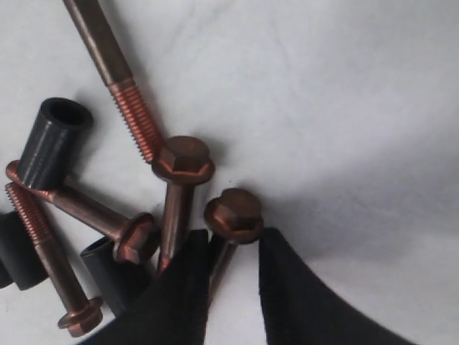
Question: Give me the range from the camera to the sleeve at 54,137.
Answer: 11.6 centimetres.

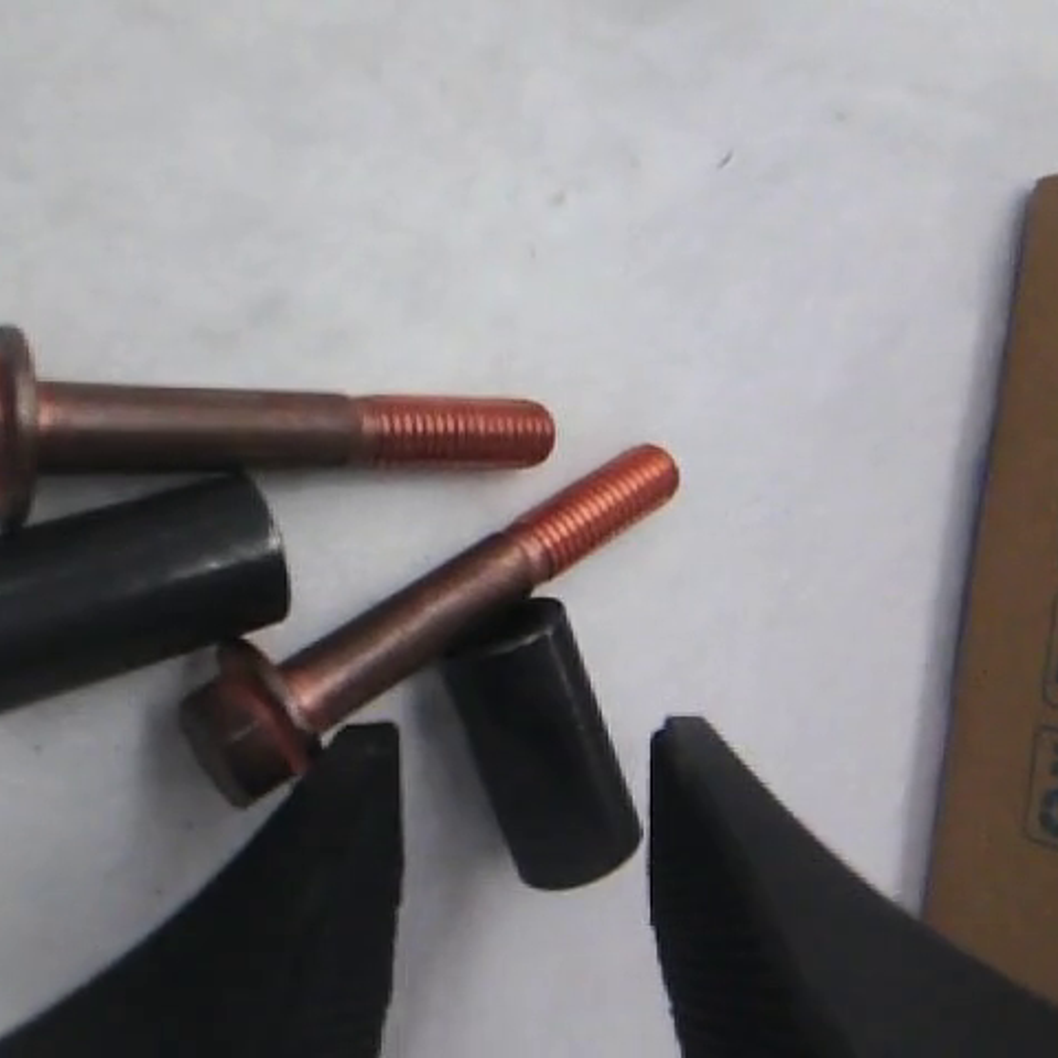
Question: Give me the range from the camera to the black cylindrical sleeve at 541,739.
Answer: 13.1 centimetres.

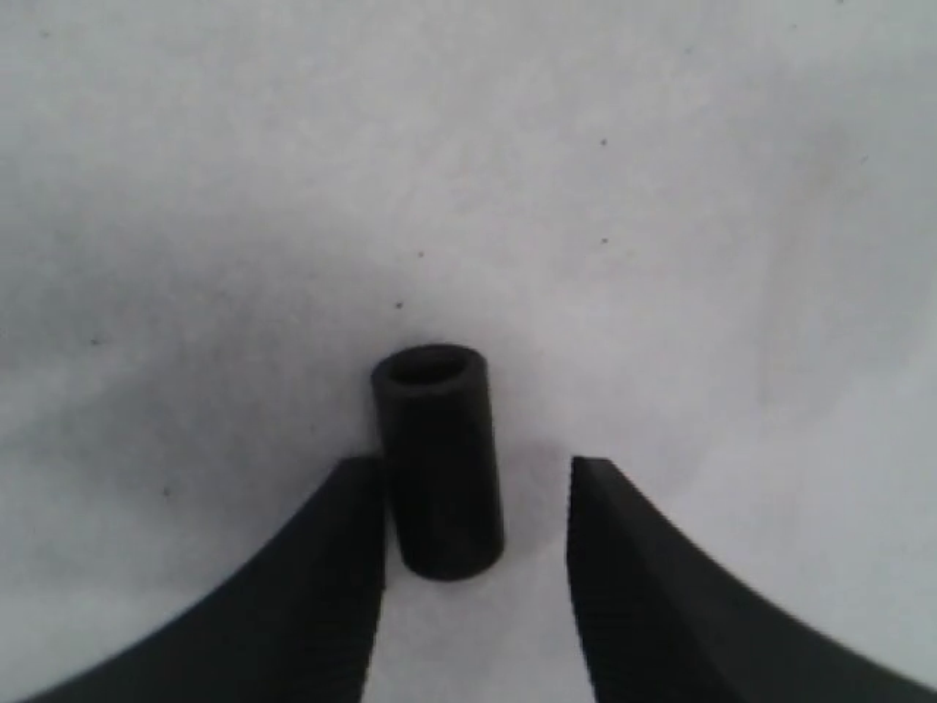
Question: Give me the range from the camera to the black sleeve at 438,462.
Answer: 10.8 centimetres.

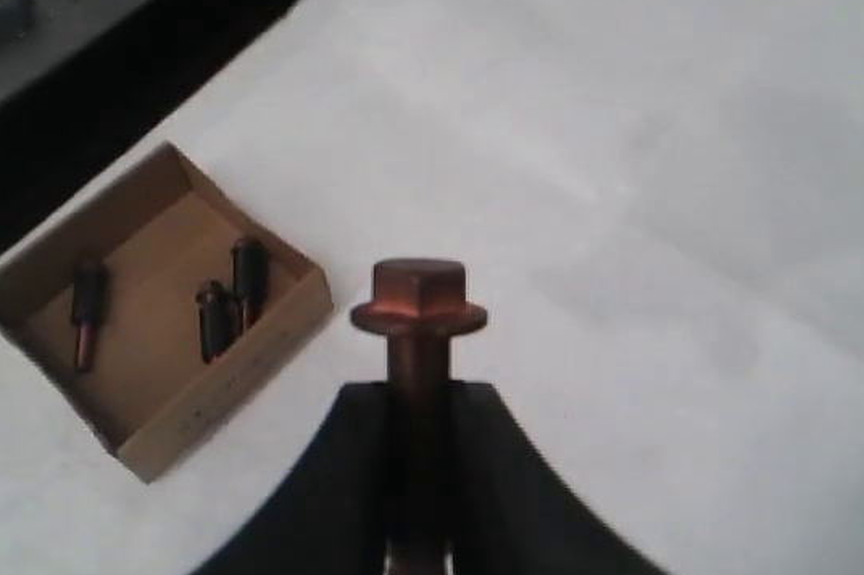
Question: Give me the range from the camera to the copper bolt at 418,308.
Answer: 10.9 centimetres.

